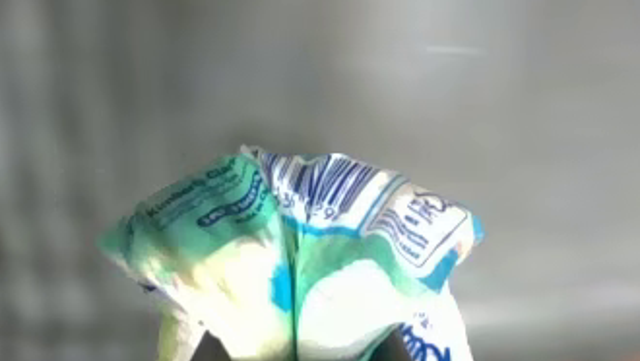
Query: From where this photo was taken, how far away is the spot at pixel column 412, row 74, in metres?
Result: approximately 0.157 metres
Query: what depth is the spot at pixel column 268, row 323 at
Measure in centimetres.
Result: approximately 8.0 centimetres
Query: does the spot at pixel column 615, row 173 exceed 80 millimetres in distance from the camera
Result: yes
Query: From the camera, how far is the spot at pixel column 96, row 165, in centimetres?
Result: approximately 15.2 centimetres
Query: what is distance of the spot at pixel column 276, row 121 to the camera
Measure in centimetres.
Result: approximately 15.6 centimetres
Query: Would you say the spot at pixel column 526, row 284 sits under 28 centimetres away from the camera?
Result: yes
